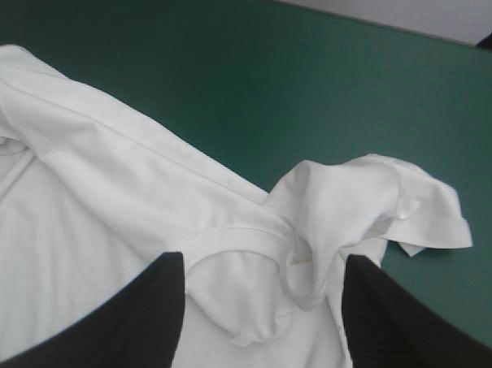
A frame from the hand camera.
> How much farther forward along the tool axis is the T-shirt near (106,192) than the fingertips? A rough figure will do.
25 centimeters
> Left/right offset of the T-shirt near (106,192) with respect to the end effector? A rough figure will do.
15 centimeters left
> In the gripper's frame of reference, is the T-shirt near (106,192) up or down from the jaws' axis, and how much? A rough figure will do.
8 centimeters down
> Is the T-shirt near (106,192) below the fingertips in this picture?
no
